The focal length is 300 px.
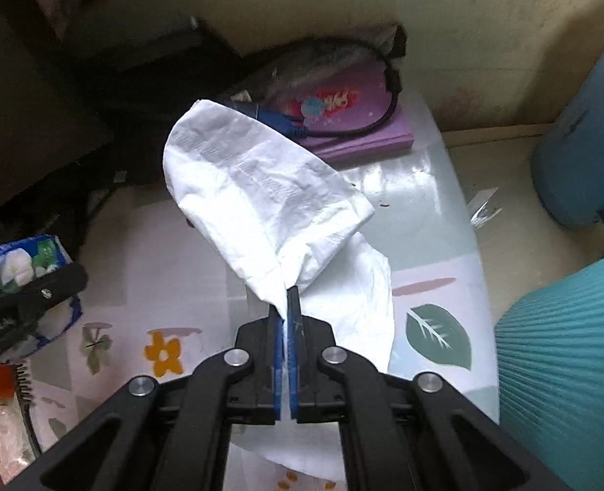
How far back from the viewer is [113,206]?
27.6cm

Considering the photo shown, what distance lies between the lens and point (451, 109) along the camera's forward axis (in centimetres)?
36.5

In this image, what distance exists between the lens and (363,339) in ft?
0.480

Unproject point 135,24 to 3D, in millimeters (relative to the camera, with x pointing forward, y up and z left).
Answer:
(189, 200, 150)

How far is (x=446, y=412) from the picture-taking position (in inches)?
2.27

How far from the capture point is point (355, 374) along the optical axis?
73 millimetres

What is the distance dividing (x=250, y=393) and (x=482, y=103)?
0.464 metres

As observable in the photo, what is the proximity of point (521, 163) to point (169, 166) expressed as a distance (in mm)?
445

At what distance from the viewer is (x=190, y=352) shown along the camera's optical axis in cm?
22.4

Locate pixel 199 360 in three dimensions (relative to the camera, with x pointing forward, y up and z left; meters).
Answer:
(0.221, -0.093, 0.081)

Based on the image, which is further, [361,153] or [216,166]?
[361,153]

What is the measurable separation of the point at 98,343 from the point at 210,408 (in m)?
0.264

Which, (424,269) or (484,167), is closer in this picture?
(424,269)

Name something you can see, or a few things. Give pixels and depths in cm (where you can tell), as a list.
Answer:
- black cable (393,82)
- white tissue (267,195): 12.9 cm
- blue bin (601,121)
- purple book (346,116): 23.2 cm

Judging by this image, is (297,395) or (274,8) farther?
(274,8)

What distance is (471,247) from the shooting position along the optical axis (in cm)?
19.7

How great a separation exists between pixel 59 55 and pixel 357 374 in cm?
22.2

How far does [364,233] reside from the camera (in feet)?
0.730
